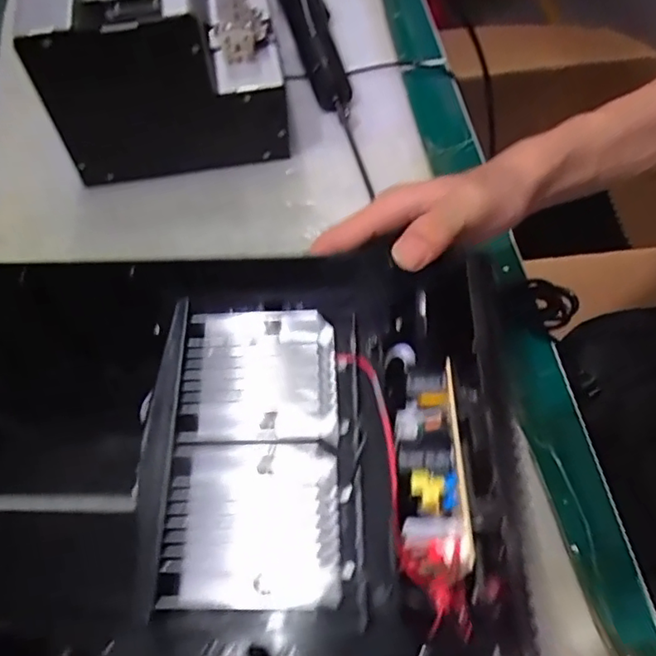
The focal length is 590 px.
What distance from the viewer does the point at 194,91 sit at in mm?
443

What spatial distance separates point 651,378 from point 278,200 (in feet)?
1.036

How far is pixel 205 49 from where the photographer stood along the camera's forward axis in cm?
42.2

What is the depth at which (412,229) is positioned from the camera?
0.290 m

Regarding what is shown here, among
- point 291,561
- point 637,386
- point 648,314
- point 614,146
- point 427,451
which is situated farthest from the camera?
point 648,314

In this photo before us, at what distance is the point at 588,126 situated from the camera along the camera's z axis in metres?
0.360

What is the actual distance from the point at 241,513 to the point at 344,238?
0.510ft

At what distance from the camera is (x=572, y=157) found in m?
0.354

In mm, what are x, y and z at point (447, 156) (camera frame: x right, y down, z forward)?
(103, -148, 530)

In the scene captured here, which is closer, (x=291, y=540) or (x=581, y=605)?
(x=291, y=540)

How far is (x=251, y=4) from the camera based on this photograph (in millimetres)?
478

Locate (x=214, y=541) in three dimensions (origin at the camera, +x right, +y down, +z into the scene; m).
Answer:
(-0.049, 0.092, 0.251)

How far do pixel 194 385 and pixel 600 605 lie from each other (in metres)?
0.272

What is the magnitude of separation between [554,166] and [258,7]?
0.283m

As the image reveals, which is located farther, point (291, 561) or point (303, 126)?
point (303, 126)

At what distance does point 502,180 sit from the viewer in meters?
0.322

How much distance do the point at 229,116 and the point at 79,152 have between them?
4.88 inches

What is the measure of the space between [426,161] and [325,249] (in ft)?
0.803

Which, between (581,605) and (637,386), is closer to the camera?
(581,605)

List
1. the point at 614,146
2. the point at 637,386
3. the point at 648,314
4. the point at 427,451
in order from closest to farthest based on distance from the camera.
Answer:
the point at 427,451 → the point at 614,146 → the point at 637,386 → the point at 648,314

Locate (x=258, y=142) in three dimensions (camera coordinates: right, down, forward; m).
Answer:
(-0.059, -0.155, 0.502)

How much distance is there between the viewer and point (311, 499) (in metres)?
0.258

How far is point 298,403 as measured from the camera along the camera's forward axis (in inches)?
11.14
